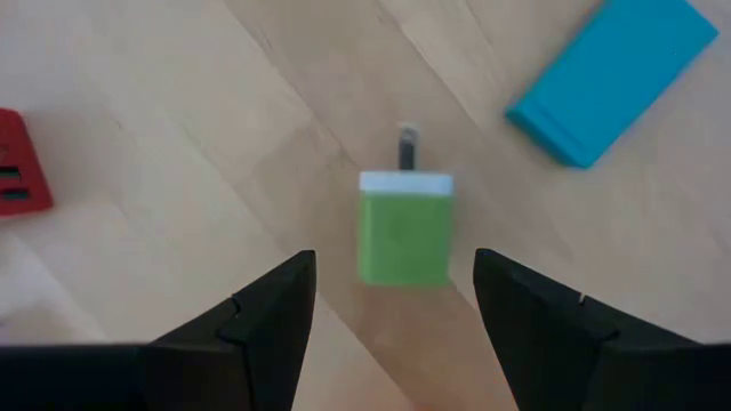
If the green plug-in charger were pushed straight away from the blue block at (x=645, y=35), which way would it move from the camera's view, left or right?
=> left
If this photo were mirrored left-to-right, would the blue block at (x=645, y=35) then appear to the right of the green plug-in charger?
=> no
